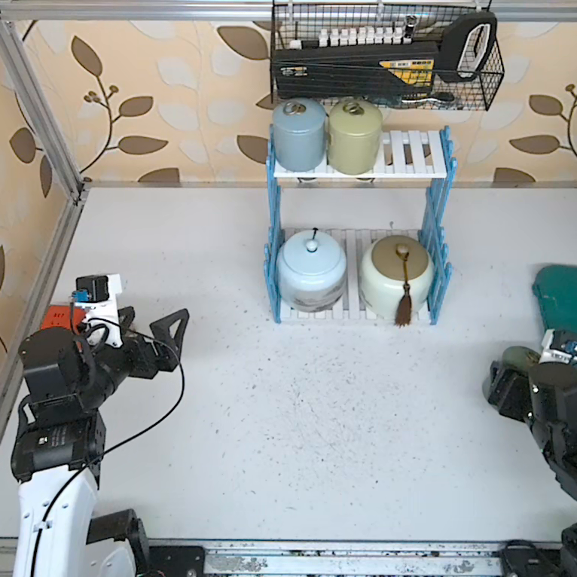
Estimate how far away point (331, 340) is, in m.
0.995
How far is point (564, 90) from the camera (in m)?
1.073
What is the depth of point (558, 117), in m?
1.127
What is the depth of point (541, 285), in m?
1.015
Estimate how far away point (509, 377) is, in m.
0.799
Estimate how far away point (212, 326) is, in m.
1.008
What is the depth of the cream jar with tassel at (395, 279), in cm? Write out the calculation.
Edge pixels: (395, 233), (395, 325)
Physical size ≈ 16.1 cm
Size in the image = 325 - 233 = 92 px
Focal length ≈ 550 px
Depth = focal length * physical size / size in the image = 550 * 16.1 / 92 = 96.2 cm
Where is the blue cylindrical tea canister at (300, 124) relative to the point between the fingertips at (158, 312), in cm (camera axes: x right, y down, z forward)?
20.2, -27.2, 2.1
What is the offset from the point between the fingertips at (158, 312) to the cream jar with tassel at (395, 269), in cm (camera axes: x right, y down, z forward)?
36.3, -5.4, 14.5
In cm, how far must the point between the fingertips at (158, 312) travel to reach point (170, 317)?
7.1
